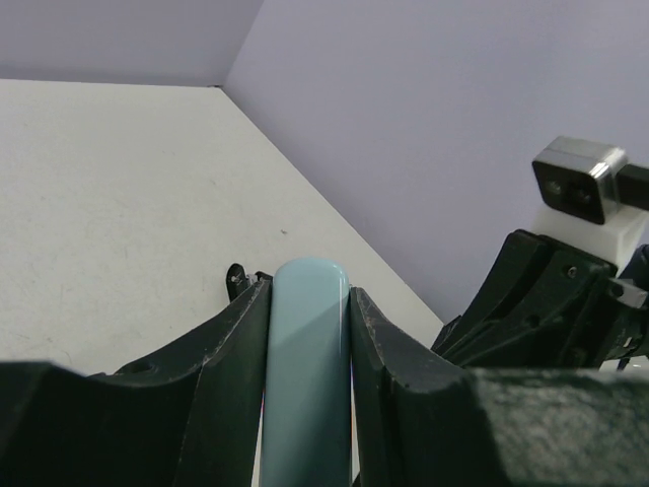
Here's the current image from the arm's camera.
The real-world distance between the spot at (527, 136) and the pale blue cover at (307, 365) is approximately 673 mm.
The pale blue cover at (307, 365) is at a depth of 121 mm.
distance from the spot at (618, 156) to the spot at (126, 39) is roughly 717 mm
